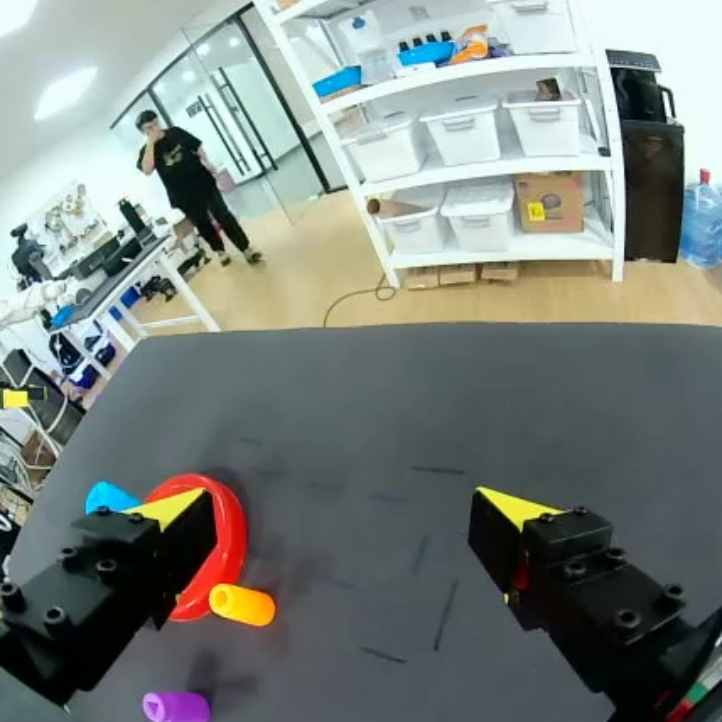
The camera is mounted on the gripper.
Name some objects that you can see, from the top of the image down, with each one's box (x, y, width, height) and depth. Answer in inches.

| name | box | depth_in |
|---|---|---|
| white storage bin | [503, 91, 79, 66] | 34.5 |
| white storage bin | [420, 96, 81, 71] | 40.0 |
| white storage bin | [342, 113, 83, 67] | 45.6 |
| white metal shelf | [359, 133, 253, 63] | 40.2 |
| cardboard box | [515, 172, 69, 61] | 46.3 |
| white storage bin | [442, 179, 73, 72] | 49.0 |
| white storage bin | [380, 186, 70, 69] | 56.5 |
| white metal shelf | [390, 216, 224, 52] | 45.1 |
| cardboard box | [481, 261, 39, 21] | 55.4 |
| cardboard box | [439, 263, 38, 24] | 60.3 |
| cardboard box | [401, 267, 38, 23] | 64.1 |
| red plate | [145, 474, 101, 148] | 10.7 |
| orange plastic cup | [209, 584, 66, 44] | 8.4 |

